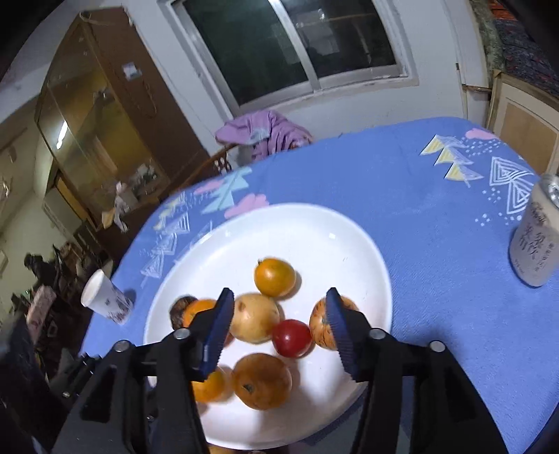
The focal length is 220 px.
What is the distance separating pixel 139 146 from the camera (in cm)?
89.8

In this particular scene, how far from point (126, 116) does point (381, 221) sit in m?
1.18

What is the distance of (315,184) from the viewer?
0.32 metres

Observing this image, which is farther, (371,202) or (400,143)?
(400,143)

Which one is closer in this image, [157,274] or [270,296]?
[270,296]

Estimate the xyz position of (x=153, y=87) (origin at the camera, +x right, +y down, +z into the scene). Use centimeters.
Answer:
(-73.8, -87.6, 84.9)

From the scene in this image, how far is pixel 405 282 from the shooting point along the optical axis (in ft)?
0.55

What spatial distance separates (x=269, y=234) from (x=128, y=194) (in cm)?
123.4

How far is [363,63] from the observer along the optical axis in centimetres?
84.1

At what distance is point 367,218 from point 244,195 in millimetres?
227

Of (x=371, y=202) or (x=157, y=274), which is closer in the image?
(x=371, y=202)

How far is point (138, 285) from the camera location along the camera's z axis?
341mm

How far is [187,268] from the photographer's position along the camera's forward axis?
0.864 feet

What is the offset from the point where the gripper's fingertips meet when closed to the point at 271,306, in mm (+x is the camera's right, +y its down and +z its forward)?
(-9, 19, 40)

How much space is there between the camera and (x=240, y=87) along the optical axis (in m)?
1.11

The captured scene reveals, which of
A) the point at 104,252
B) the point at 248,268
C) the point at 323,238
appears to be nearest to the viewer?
the point at 323,238

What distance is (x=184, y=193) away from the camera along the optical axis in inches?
21.01

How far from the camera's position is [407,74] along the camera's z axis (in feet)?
2.55

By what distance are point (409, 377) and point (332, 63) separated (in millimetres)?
1345

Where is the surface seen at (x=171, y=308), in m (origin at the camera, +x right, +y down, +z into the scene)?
(-0.126, 0.081, 0.216)

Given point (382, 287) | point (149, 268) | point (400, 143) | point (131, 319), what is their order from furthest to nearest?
1. point (149, 268)
2. point (400, 143)
3. point (131, 319)
4. point (382, 287)

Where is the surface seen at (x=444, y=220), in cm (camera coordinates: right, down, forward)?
(17.9, -2.0, 18.6)

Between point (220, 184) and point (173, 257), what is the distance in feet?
0.66

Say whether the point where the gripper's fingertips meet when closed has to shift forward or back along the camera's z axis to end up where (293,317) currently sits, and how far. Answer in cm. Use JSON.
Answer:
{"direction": "forward", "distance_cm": 5.4}

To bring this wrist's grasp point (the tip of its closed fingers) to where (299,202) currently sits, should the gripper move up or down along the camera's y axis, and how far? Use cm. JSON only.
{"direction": "up", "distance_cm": 8.7}

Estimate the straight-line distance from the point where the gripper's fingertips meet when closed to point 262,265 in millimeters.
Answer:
63

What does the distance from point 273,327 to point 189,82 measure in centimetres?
139.6
